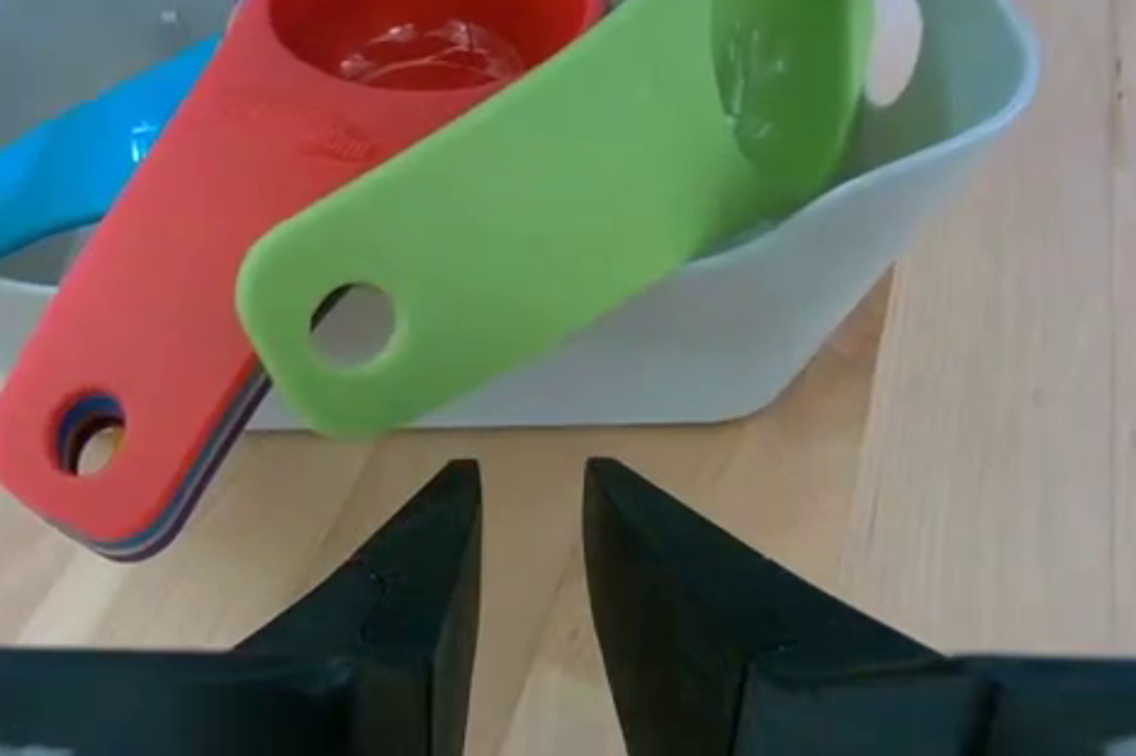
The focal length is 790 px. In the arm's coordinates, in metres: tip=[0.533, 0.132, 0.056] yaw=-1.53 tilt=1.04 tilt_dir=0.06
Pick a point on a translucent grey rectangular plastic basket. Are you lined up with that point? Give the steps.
Translucent grey rectangular plastic basket: at (850, 271)
Where the gripper would land if lowered straight down: (522, 626)
Gap right in the picture ≈ 0.051 m
Gap up in the picture ≈ 0.033 m
Picture right, in the arm's axes = (cos(yaw), sin(yaw)) = (cos(-1.53), sin(-1.53)) = (0.041, -0.999)
Picture up, in the arm's axes = (-sin(yaw), cos(yaw)) = (0.999, 0.041)
Move = gap right × picture right + gap up × picture up = 0.051 × (0.041, -0.999) + 0.033 × (0.999, 0.041) = (0.035, -0.050) m
Target = tip + move = (0.533, 0.132) + (0.035, -0.050) = (0.568, 0.082) m
Length of the move = √(0.035² + (-0.050)²) = 0.061 m
Lined up (within 0.02 m)? 0.061 ≥ 0.02, so no
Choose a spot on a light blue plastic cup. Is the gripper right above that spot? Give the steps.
Light blue plastic cup: at (59, 161)
Where the gripper would land if lowered straight down: (522, 626)
Gap right in the picture ≈ -0.084 m
Gap up in the picture ≈ 0.067 m
Picture right, in the arm's axes = (cos(yaw), sin(yaw)) = (cos(-1.53), sin(-1.53)) = (0.041, -0.999)
Picture up, in the arm's axes = (-sin(yaw), cos(yaw)) = (0.999, 0.041)
Move = gap right × picture right + gap up × picture up = -0.084 × (0.041, -0.999) + 0.067 × (0.999, 0.041) = (0.063, 0.087) m
Target = tip + move = (0.533, 0.132) + (0.063, 0.087) = (0.596, 0.219) m
Length of the move = √(0.063² + 0.087²) = 0.107 m
Lined up (within 0.02 m)? 0.107 ≥ 0.02, so no
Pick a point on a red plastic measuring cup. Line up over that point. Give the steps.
Red plastic measuring cup: at (424, 27)
Where the gripper would land if lowered straight down: (522, 626)
Gap right in the picture ≈ -0.016 m
Gap up in the picture ≈ 0.100 m
Picture right, in the arm's axes = (cos(yaw), sin(yaw)) = (cos(-1.53), sin(-1.53)) = (0.041, -0.999)
Picture up, in the arm's axes = (-sin(yaw), cos(yaw)) = (0.999, 0.041)
Move = gap right × picture right + gap up × picture up = -0.016 × (0.041, -0.999) + 0.100 × (0.999, 0.041) = (0.099, 0.020) m
Target = tip + move = (0.533, 0.132) + (0.099, 0.020) = (0.632, 0.152) m
Length of the move = √(0.099² + 0.020²) = 0.101 m
Lined up to begin with (within 0.02 m)? 0.101 ≥ 0.02, so no
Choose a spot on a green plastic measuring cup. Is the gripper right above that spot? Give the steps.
Green plastic measuring cup: at (643, 173)
Where the gripper would land if lowered straight down: (522, 626)
Gap right in the picture ≈ 0.017 m
Gap up in the picture ≈ 0.035 m
Picture right, in the arm's axes = (cos(yaw), sin(yaw)) = (cos(-1.53), sin(-1.53)) = (0.041, -0.999)
Picture up, in the arm's axes = (-sin(yaw), cos(yaw)) = (0.999, 0.041)
Move = gap right × picture right + gap up × picture up = 0.017 × (0.041, -0.999) + 0.035 × (0.999, 0.041) = (0.036, -0.016) m
Target = tip + move = (0.533, 0.132) + (0.036, -0.016) = (0.569, 0.116) m
Length of the move = √(0.036² + (-0.016)²) = 0.039 m
Lined up (within 0.02 m)? 0.039 ≥ 0.02, so no
